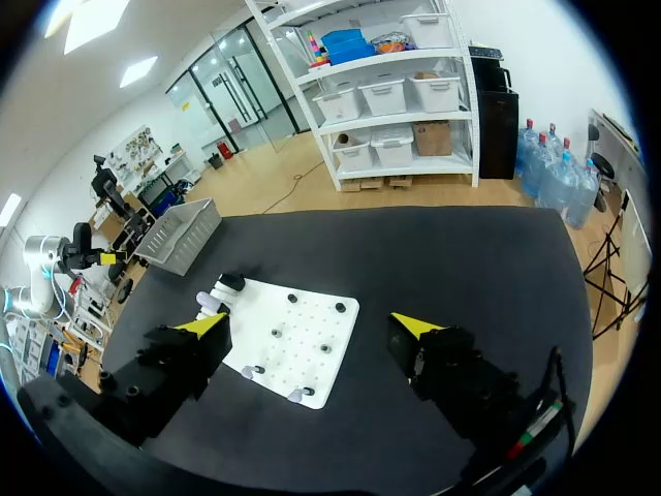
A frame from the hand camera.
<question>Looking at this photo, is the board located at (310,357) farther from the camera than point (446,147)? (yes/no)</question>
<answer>no</answer>
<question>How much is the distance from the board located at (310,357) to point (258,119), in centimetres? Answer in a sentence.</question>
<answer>The estimated distance from point (258,119) to the board located at (310,357) is 372 centimetres.</answer>
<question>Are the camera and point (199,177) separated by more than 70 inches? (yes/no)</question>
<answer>yes</answer>
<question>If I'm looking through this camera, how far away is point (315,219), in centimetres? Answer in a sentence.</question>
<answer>The depth of point (315,219) is 45 centimetres.</answer>
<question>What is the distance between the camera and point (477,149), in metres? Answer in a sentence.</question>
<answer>Point (477,149) appears at a camera distance of 1.09 metres.</answer>
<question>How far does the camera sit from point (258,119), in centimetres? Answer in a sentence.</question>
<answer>The distance between the lens and point (258,119) is 313 centimetres.</answer>
